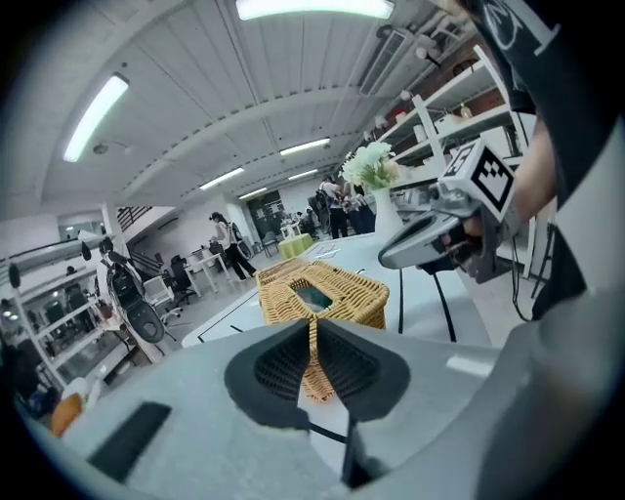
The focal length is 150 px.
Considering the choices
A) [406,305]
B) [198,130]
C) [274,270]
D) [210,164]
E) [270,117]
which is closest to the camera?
[406,305]

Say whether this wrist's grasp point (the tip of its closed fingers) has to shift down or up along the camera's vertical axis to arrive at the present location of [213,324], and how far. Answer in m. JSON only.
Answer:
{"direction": "down", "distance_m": 0.157}

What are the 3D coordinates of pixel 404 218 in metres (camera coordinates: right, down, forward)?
(1.669, -0.516, 2.407)

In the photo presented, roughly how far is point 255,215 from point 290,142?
275.3cm

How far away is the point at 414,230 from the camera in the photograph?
0.16 meters

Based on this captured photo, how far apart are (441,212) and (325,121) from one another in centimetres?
400.2

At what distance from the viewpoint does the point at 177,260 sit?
294.1 cm

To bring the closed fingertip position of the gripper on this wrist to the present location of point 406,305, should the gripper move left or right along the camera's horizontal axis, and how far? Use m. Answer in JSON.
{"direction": "right", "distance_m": 0.155}

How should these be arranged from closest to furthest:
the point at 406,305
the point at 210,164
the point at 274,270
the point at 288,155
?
the point at 406,305 < the point at 274,270 < the point at 210,164 < the point at 288,155

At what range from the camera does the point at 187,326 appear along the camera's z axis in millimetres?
1805

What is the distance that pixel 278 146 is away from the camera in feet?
11.54

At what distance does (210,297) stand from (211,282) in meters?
0.35

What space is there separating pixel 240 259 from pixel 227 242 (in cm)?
48.6

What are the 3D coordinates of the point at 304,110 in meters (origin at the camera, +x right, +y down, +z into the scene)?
(-0.173, -2.676, 2.288)

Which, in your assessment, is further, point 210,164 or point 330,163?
point 330,163

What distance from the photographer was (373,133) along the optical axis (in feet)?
8.01

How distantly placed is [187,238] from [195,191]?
1785mm

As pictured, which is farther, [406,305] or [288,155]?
[288,155]

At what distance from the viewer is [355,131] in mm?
3699

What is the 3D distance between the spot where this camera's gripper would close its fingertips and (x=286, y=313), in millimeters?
67

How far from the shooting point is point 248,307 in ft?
1.27

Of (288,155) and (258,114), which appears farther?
(288,155)

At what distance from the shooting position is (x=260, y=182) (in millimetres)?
4902

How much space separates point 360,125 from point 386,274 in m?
4.77

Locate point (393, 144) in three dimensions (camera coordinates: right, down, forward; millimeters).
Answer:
(1644, -2111, 2449)

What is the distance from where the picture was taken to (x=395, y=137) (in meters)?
2.11

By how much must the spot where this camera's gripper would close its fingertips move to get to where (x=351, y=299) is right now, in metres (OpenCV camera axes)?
(0.033, 0.004, 0.042)
